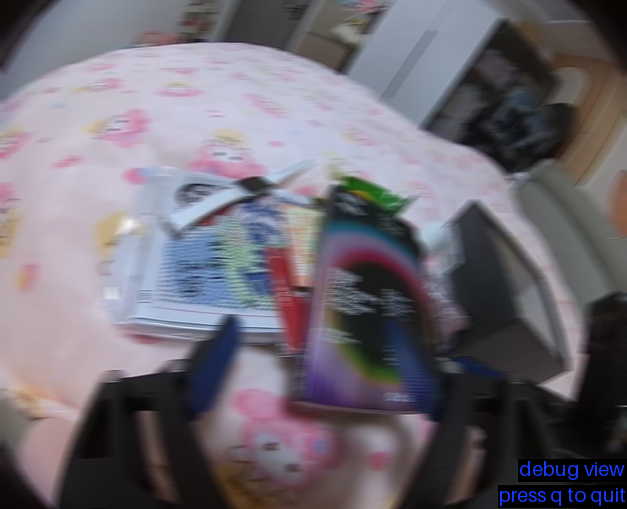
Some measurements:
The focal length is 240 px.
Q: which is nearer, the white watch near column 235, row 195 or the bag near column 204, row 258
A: The bag.
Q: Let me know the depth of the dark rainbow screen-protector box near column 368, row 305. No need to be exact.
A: Approx. 15 centimetres.
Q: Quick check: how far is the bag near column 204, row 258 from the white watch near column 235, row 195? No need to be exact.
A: Approx. 7 centimetres.
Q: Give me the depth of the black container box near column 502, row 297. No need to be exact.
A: Approx. 20 centimetres.
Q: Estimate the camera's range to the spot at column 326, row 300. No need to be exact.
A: Approx. 14 centimetres.
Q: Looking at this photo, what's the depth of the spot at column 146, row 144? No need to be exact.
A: Approx. 20 centimetres.
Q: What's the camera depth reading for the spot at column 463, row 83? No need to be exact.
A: Approx. 131 centimetres.
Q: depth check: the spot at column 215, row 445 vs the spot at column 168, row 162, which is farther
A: The spot at column 168, row 162.
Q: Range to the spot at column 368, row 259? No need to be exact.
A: Approx. 18 centimetres.
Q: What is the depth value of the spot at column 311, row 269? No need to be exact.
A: Approx. 17 centimetres.
